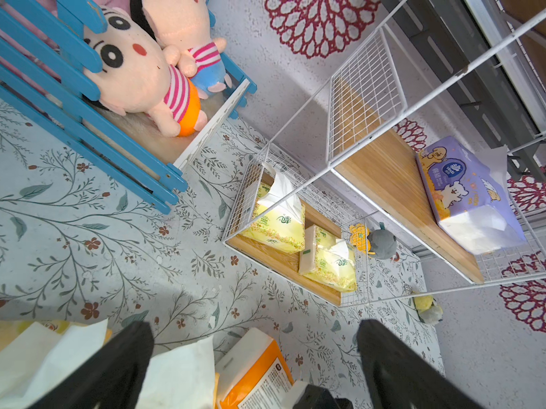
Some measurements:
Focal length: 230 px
The Euclidean distance from the surface at (158, 342) to the surface at (22, 229) measures 20.1cm.
The estimated depth of the surface at (100, 375) from the camera is 6.1cm.
The depth of the surface at (97, 142) is 28.5cm.
The distance from the camera to the surface at (22, 229) is 24.5cm.
The range from the camera to the surface at (177, 369) is 22.5cm.
The distance from the surface at (173, 202) to the surface at (97, 142) is 11.8cm.
In camera coordinates, the surface at (398, 311) has a depth of 64.0cm.
The segment joining the surface at (100, 375) and the surface at (177, 369) has a length of 20.4cm.
